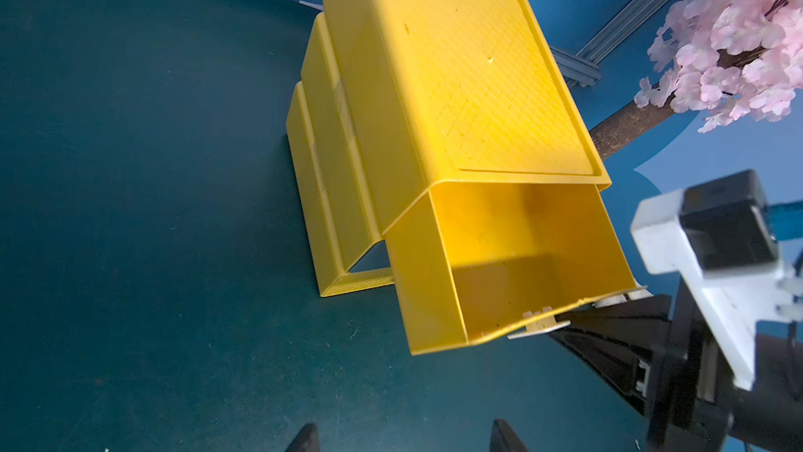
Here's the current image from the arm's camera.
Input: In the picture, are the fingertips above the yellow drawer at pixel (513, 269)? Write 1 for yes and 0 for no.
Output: 0
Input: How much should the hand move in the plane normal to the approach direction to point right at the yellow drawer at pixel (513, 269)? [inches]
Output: 3.7 in right / 2.8 in down
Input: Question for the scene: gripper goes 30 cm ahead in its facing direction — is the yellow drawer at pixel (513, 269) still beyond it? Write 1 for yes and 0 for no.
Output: 0
